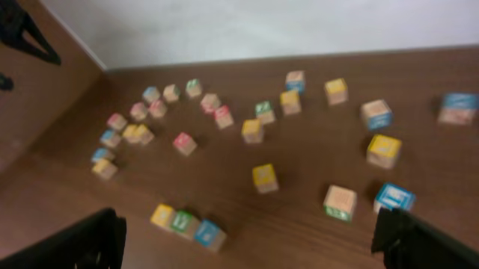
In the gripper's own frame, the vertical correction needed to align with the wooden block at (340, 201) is 13.6 centimetres down.
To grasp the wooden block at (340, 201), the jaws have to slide right.
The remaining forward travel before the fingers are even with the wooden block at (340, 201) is 17.5 centimetres.
